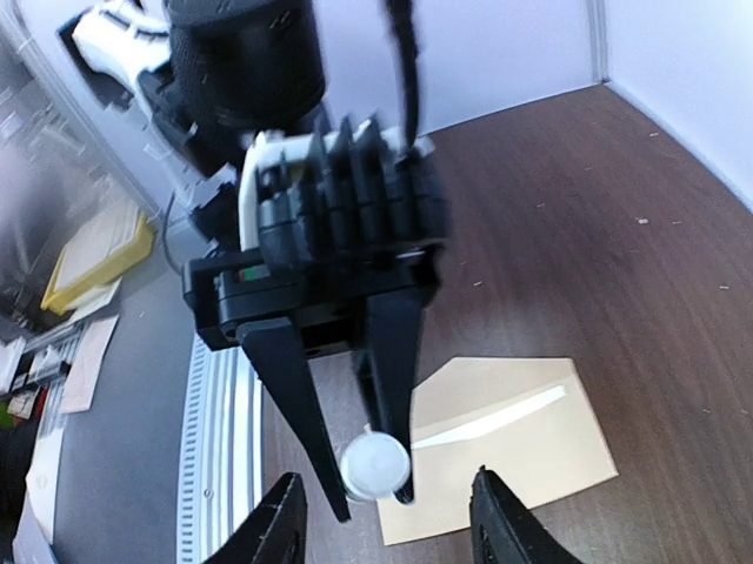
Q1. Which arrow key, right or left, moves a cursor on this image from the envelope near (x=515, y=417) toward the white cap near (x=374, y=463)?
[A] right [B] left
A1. [B] left

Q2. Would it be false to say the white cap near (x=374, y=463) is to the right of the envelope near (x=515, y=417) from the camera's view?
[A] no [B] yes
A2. [B] yes

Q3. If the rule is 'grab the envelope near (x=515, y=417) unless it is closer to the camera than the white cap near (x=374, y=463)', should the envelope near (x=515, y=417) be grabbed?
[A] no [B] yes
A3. [B] yes

